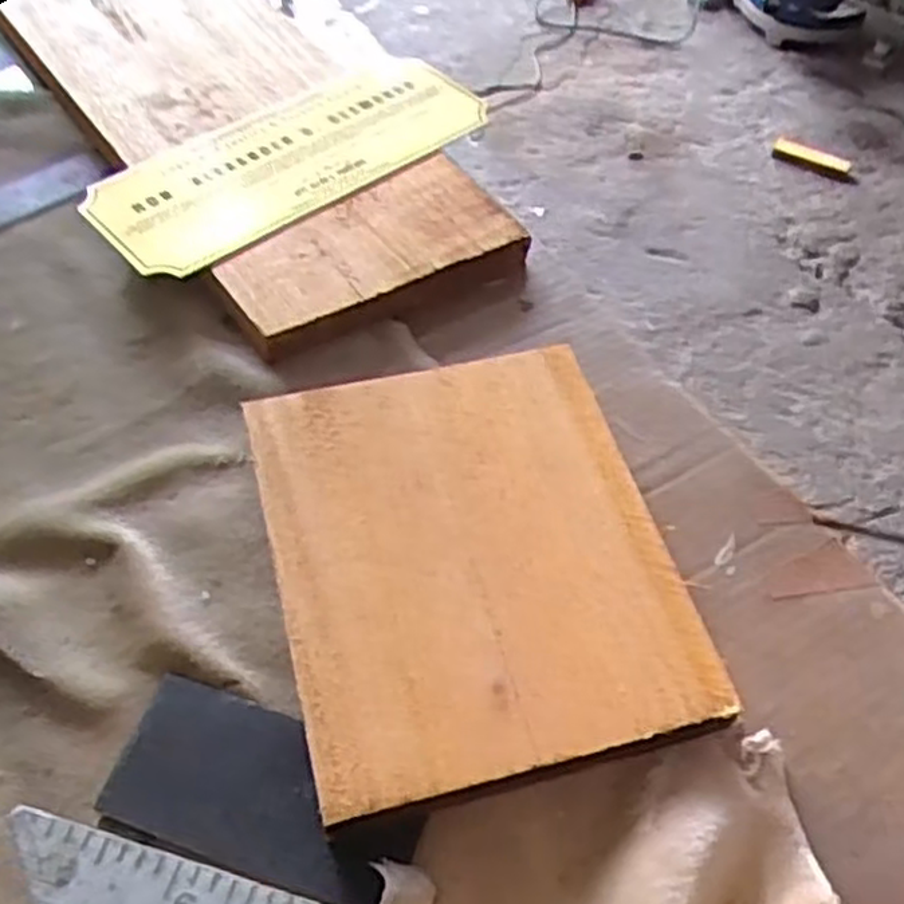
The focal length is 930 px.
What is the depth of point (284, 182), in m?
0.495
